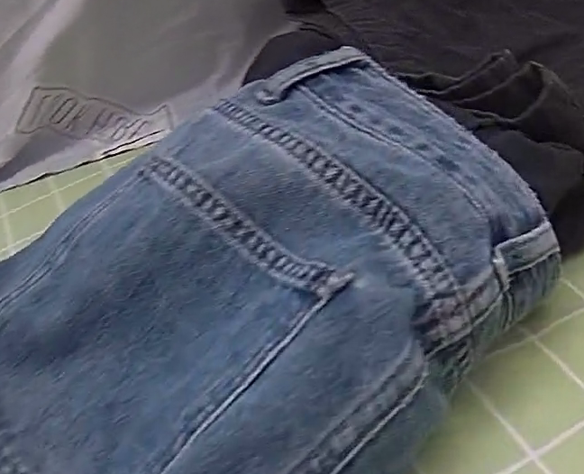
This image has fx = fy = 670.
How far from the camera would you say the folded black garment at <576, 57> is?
Maybe 41.6 centimeters.

